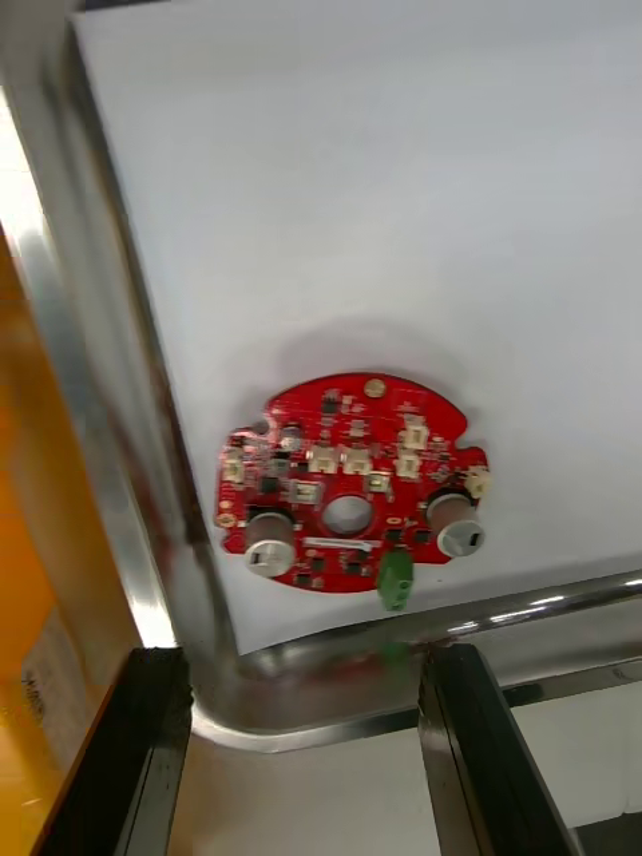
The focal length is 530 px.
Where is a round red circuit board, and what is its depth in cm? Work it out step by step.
Location: (351, 490)
Opposite edges: (221, 453), (475, 512)
Span in the image = √((475 - 221)² + (512 - 453)²) = 261 px
Physical span ≈ 8.6 cm
Distance from the camera = focal length · physical span / span in the image = 530 · 8.6 / 261 = 17.5 cm
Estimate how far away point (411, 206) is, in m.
0.160
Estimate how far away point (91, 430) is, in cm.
14.5
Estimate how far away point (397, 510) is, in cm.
18.4
